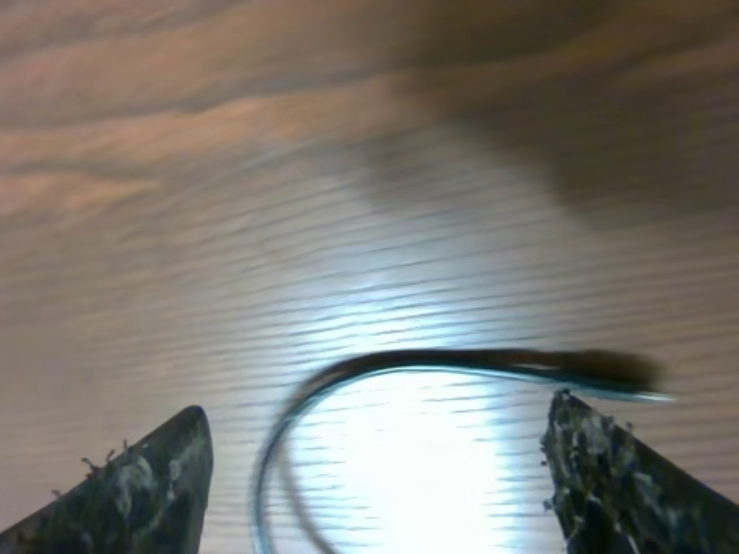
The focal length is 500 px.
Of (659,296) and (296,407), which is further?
(296,407)

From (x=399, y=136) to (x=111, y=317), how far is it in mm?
125

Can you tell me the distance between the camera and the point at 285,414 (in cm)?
18.1

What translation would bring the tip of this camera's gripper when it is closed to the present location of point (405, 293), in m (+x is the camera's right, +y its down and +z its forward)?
(0.012, -0.029, 0.064)

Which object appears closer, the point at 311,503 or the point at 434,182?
the point at 434,182

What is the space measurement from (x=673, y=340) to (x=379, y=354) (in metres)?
0.089

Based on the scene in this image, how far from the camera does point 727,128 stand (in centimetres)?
12.8

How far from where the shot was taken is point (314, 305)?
166mm

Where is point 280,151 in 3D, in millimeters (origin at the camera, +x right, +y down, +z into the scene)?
(-27, -39, 154)

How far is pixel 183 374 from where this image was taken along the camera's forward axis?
0.185m

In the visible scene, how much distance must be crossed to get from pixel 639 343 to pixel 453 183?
0.073 meters

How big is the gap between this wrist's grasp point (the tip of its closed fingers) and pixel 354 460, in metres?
0.091

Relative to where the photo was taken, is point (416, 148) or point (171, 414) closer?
point (416, 148)

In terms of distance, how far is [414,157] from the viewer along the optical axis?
0.146 metres

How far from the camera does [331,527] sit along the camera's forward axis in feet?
0.626

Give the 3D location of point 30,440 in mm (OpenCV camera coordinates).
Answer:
(-145, 70, 211)

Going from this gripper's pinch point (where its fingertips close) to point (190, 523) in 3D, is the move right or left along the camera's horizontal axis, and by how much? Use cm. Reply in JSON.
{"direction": "left", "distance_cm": 3.1}

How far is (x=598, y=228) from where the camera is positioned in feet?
0.465

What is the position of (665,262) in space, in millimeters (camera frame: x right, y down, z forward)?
(84, -4, 141)

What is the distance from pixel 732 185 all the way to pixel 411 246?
8.7 centimetres

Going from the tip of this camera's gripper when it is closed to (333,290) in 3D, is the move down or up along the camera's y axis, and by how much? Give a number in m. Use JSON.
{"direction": "up", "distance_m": 0.030}

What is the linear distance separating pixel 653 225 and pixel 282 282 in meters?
0.112

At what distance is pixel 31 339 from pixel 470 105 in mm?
186

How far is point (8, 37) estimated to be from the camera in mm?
161

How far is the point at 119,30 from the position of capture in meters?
0.153
